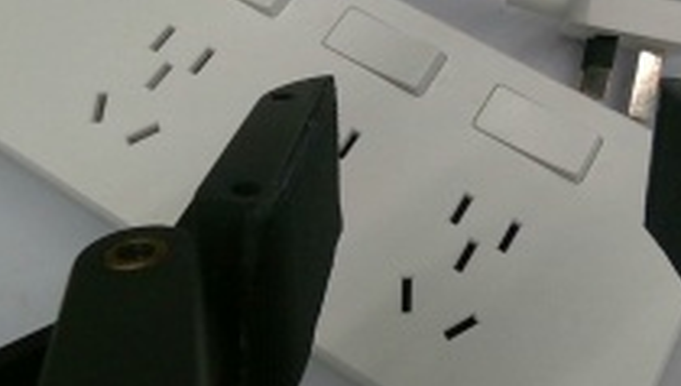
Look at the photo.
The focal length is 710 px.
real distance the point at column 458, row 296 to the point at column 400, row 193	0.03 meters
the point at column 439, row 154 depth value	0.17 meters
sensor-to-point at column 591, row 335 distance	0.15 meters
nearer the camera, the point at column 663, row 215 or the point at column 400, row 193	the point at column 663, row 215
